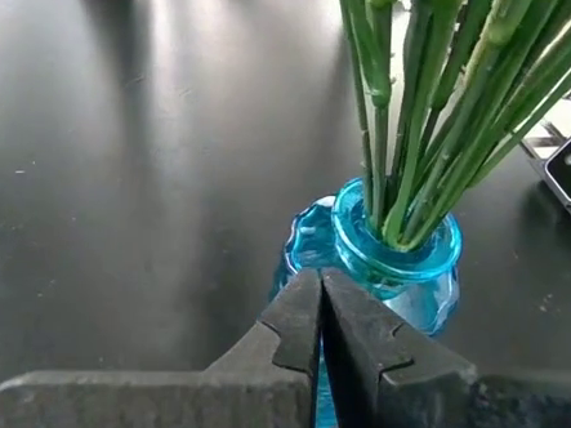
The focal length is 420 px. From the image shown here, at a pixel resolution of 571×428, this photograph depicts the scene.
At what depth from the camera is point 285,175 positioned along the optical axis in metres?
0.306

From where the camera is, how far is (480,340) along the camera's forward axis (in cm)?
24.9

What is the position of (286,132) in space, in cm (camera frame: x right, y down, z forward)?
(0.1, -6.6, 33.7)

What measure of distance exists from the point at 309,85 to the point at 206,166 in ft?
0.478

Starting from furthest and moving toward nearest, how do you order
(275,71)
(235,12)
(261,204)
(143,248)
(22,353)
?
1. (235,12)
2. (275,71)
3. (261,204)
4. (143,248)
5. (22,353)

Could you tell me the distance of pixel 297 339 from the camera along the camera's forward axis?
0.067m

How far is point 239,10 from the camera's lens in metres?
0.449

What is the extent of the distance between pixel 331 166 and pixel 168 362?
18.4cm

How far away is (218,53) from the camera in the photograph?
0.390m

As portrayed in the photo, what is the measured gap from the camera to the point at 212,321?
0.741 ft

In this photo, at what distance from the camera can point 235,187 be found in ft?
0.950

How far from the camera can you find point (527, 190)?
0.348 metres

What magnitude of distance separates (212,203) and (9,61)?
8.41 inches

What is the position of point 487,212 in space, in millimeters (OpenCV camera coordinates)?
(156, -1, 322)

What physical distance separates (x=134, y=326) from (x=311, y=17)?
0.394 metres

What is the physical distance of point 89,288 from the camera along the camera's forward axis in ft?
0.738

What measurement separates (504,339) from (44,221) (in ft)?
0.938

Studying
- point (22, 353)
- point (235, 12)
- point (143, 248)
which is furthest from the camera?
point (235, 12)

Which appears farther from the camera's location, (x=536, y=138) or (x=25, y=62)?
(x=536, y=138)

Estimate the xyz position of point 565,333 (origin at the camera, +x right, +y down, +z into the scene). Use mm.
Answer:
(178, 76, 263)

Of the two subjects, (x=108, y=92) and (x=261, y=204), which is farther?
(x=108, y=92)

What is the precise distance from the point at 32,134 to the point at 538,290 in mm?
362

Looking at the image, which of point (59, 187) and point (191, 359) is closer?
point (191, 359)
